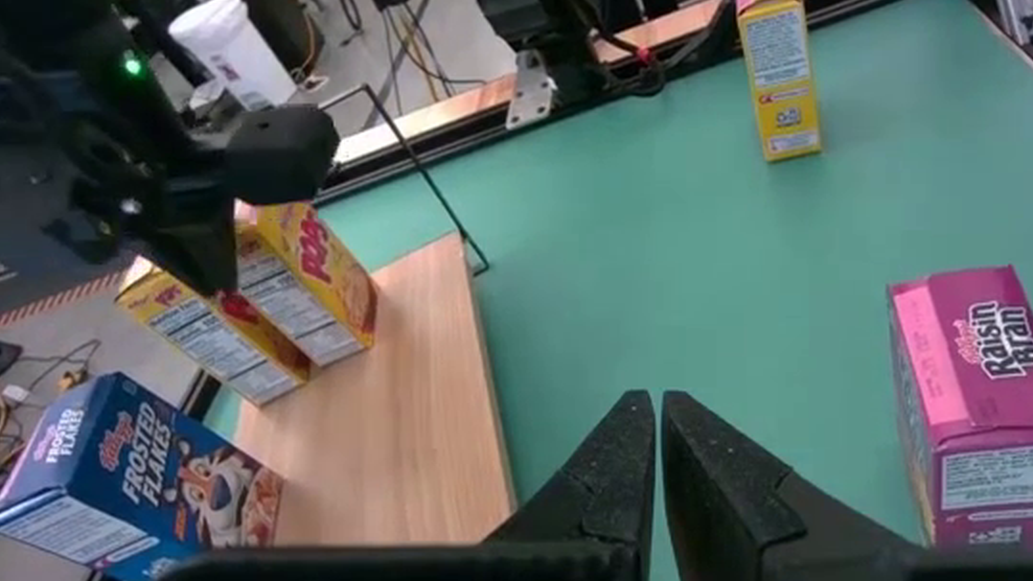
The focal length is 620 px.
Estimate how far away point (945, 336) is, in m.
0.203
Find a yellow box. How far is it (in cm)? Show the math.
Location: (771, 14)
Edges: (746, 65), (807, 55)
Span in the image = sqrt((807 - 746)**2 + (65 - 55)**2) = 62 px
True span ~ 4.0 cm
Distance = focal length * true span / span in the image = 620 * 4.0 / 62 = 40.0 cm
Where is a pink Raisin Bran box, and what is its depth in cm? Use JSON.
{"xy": [997, 430], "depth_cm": 18.0}
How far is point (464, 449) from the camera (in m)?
0.354
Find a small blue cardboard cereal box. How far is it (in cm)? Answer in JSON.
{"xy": [131, 491], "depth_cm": 28.8}
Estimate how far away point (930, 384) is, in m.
0.196
